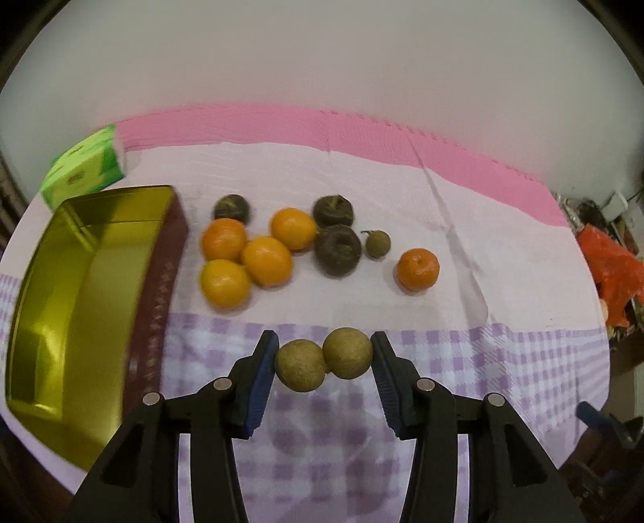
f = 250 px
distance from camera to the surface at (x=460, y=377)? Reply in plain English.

Maybe 6.1 inches.

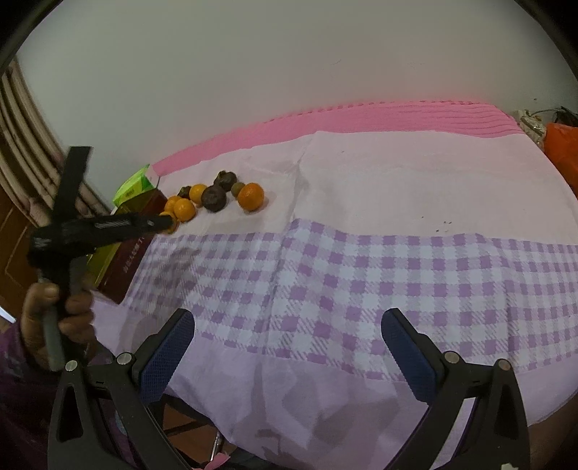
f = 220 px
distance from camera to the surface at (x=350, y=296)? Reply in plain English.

Maybe 7.4 inches.

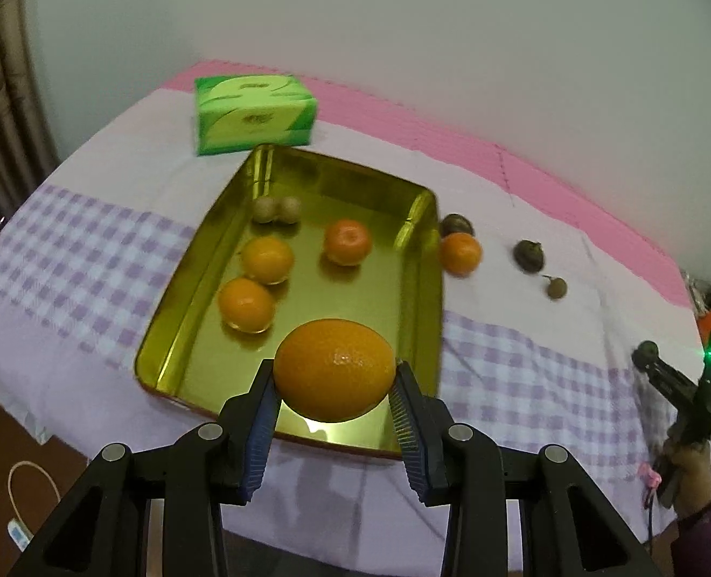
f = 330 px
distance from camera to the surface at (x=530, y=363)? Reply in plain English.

Maybe 10.7 inches.

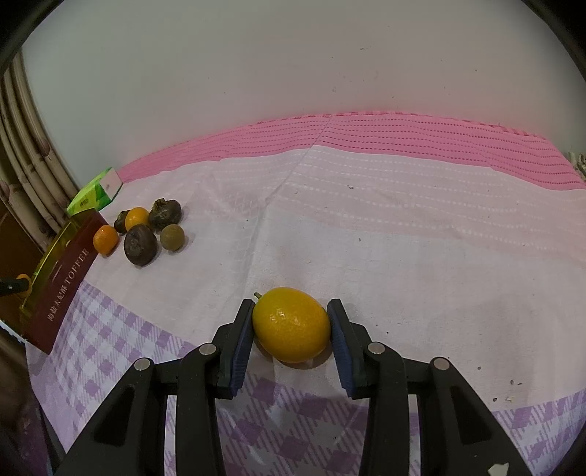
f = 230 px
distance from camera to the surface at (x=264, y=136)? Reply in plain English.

Maybe 13.1 inches.

